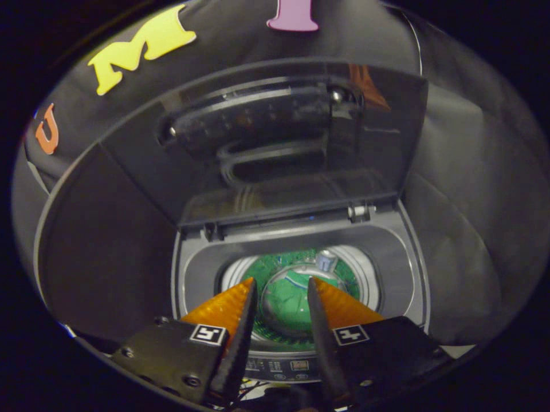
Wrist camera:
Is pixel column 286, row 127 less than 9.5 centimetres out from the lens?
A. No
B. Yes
A

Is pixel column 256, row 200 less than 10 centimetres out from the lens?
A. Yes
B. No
B

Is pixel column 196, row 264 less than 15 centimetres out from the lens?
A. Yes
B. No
B

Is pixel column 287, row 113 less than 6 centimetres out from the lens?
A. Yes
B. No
B

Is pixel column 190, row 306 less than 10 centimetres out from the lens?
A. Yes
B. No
B

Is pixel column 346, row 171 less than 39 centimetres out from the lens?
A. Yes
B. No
A

